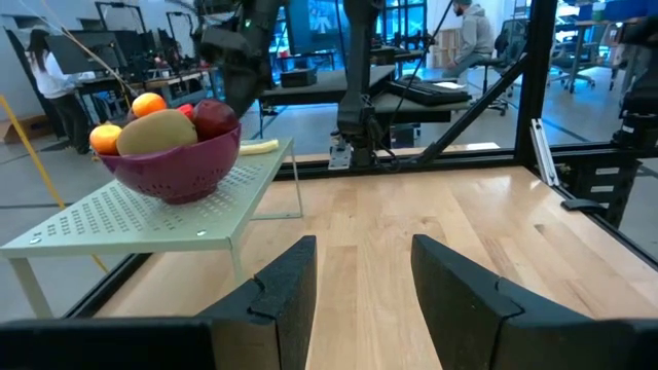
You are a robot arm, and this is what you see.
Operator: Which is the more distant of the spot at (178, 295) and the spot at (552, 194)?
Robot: the spot at (552, 194)
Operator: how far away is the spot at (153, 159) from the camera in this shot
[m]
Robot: ~0.295 m
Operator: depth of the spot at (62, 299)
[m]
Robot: ~1.741 m
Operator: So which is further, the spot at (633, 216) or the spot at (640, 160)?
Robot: the spot at (633, 216)
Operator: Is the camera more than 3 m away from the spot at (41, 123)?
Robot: yes
